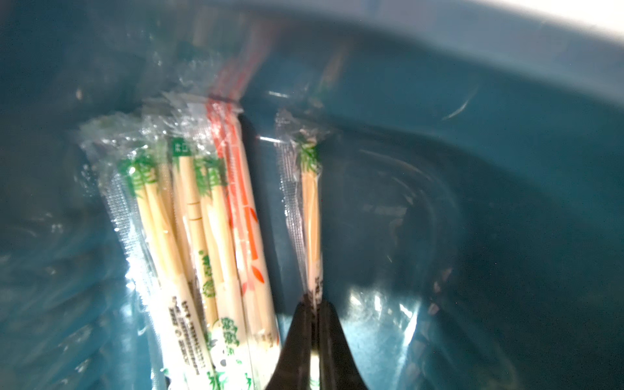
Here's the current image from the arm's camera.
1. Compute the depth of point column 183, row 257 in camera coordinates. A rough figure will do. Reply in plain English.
Estimated at 88 millimeters.
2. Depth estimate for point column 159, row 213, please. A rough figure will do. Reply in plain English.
It's 83 millimeters away.
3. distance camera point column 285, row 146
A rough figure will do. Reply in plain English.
Estimated at 84 millimeters.
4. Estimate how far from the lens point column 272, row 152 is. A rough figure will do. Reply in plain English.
Roughly 85 millimeters.
